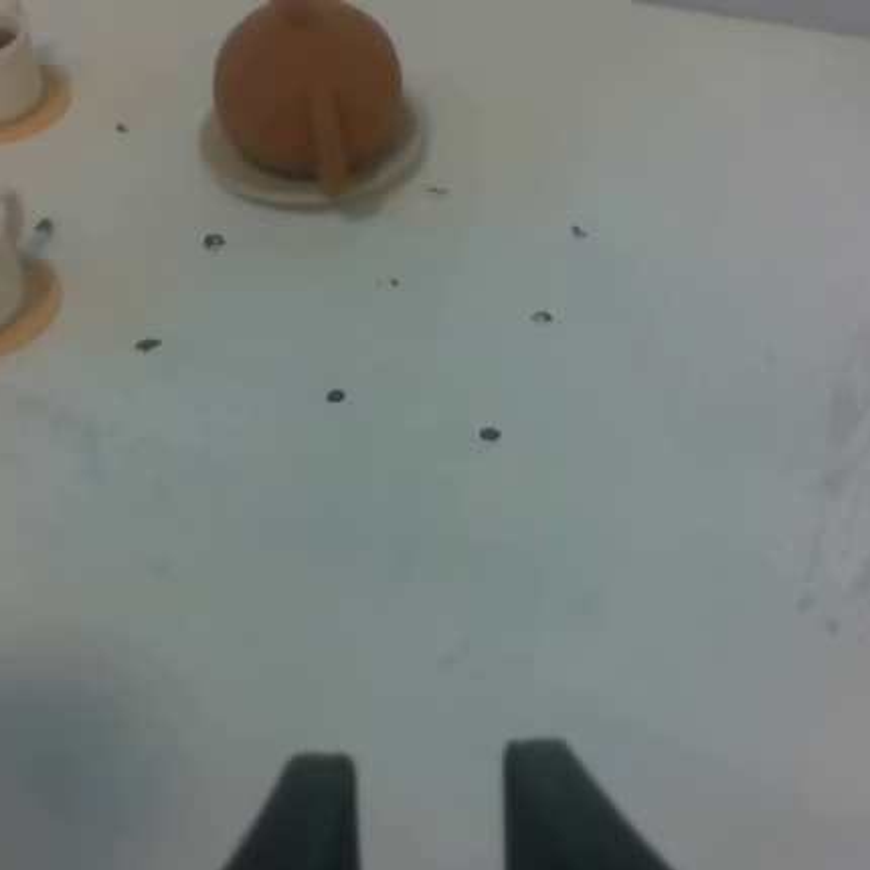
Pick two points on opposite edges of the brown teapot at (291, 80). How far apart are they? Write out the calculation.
Actual size ≈ 8.7 cm
Opposite edges: (220, 51), (398, 124)
Size in the image = √((398 − 220)² + (124 − 51)²) = 192 px
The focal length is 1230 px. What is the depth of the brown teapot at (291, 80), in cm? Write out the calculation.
Distance from the camera = focal length × actual size / size in the image = 1230 × 8.7 / 192 = 55.7 cm
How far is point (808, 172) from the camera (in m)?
0.574
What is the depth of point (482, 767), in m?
0.389
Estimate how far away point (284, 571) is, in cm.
43.9
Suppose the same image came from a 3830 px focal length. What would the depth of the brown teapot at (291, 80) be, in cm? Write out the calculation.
Distance from the camera = focal length × actual size / size in the image = 3830 × 8.7 / 192 = 173.5 cm
